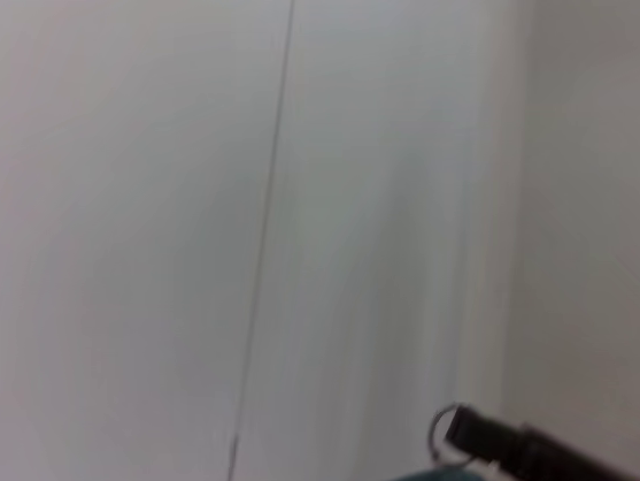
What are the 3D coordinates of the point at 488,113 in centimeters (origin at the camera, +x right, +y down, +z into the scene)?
(35.7, -26.9, 149.4)

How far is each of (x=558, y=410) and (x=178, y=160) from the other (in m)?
1.360

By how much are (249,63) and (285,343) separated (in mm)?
303

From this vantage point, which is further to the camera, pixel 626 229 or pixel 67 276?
pixel 626 229

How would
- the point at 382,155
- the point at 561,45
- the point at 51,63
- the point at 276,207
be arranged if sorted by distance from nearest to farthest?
the point at 51,63 < the point at 276,207 < the point at 382,155 < the point at 561,45

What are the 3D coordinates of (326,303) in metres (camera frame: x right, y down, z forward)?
(0.008, 0.077, 0.860)

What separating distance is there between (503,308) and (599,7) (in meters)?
0.808

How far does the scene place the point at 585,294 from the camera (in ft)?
5.569

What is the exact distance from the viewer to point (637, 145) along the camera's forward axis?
67.07 inches

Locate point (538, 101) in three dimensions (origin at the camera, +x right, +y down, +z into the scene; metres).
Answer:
(0.565, -0.360, 1.839)

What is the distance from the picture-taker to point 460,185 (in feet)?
4.378

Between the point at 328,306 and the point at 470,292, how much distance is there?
2.123 ft

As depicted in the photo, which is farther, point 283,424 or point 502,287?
point 502,287

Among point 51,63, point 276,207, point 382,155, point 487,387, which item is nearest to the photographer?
point 51,63

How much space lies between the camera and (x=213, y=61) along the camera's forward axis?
2.081 ft

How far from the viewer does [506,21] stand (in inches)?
62.61

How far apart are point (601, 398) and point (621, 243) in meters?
0.363

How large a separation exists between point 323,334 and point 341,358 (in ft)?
0.218

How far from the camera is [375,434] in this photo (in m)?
1.013

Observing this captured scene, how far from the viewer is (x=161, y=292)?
585mm

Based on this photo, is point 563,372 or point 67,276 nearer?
point 67,276

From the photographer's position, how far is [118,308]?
1.775 ft

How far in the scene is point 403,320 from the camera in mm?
1098
